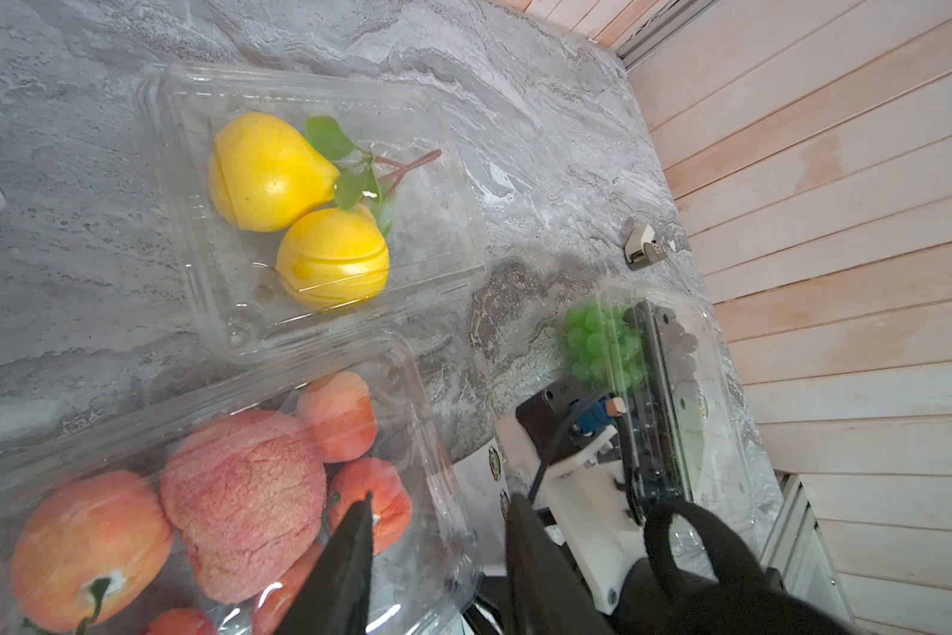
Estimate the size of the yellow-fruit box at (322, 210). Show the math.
Actual span: about 17.9 cm
Endpoints: (289, 73), (352, 334)
Apparent span = sqrt((352 - 289)^2 + (334 - 73)^2) = 268 px
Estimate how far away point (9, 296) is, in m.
0.17
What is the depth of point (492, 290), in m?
0.34
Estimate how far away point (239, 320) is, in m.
0.22
